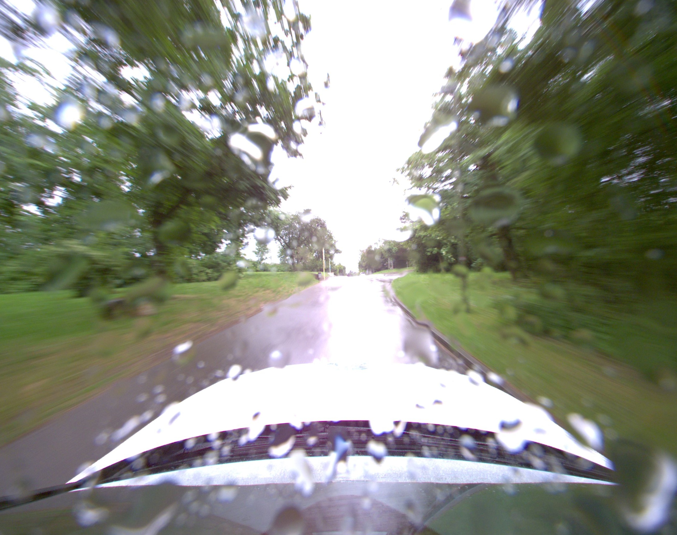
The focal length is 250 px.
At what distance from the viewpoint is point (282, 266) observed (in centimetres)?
4698

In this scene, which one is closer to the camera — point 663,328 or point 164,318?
point 663,328

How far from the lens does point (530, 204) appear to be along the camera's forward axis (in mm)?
7992

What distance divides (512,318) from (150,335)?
22.9 feet

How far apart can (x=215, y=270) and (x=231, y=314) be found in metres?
10.9

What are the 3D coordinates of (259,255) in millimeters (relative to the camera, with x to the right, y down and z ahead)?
(-14595, -1781, 44142)

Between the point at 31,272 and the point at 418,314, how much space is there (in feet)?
53.4

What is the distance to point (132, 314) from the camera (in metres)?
5.96

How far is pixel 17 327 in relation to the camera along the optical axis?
16.2ft

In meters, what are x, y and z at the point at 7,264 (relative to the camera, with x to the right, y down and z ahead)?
(-14.10, -0.07, 10.63)

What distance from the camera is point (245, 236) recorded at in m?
22.6

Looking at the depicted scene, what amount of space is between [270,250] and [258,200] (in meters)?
39.1

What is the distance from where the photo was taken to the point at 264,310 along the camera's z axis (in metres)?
8.60

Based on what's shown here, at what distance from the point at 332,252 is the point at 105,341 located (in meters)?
41.0

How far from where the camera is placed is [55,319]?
5539mm

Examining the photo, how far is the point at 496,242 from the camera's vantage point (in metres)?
14.5

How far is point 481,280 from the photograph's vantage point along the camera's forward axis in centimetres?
1253

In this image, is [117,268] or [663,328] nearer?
[663,328]

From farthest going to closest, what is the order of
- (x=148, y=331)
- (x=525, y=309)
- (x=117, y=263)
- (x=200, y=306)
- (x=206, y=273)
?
(x=206, y=273)
(x=117, y=263)
(x=200, y=306)
(x=148, y=331)
(x=525, y=309)

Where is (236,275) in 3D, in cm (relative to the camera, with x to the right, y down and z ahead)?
(-790, 72, 1873)

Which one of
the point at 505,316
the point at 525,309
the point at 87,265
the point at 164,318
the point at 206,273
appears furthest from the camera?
the point at 206,273

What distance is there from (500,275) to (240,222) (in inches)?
727

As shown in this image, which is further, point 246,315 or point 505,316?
point 246,315
